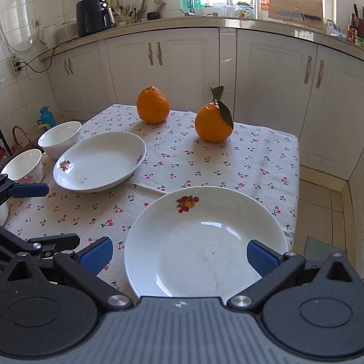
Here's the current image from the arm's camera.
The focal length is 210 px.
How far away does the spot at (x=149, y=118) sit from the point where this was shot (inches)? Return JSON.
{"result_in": 19.1}
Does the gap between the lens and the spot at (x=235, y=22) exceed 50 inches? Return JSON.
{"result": false}
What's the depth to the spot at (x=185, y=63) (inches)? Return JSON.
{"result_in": 39.1}
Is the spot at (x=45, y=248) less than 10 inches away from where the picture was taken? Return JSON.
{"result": true}
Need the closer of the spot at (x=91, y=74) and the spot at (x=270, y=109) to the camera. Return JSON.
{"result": "spot at (x=270, y=109)"}
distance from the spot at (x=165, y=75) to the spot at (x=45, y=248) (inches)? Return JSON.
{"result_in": 45.7}
